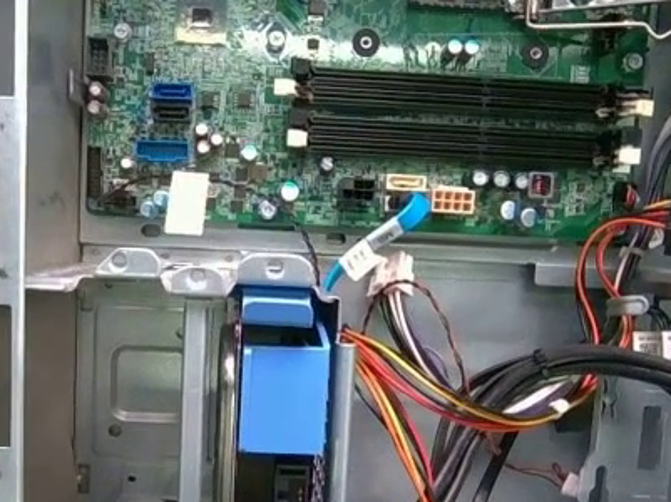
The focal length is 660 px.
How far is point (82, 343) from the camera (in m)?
0.31
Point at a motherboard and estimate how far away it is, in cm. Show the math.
Pixel: (330, 56)
Opposite edges: (85, 53), (644, 72)
Size in pixels = √((644 − 85)² + (72 − 53)²) = 559 px
Real size ≈ 24.2 cm
Depth = focal length × real size / size in pixels = 660 × 24.2 / 559 = 28.6 cm
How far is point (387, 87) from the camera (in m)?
0.28
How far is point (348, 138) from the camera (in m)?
0.28
